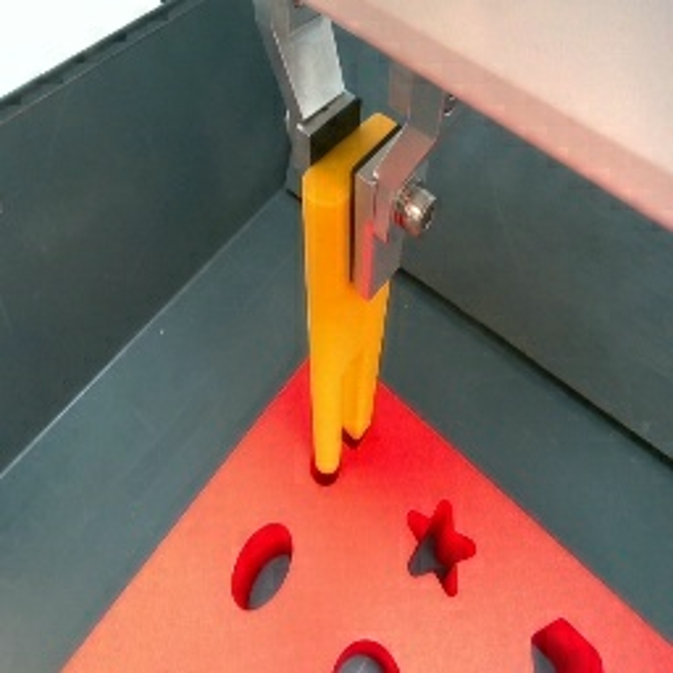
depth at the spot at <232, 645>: 0.200 m
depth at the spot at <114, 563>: 0.265 m
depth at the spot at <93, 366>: 0.326 m
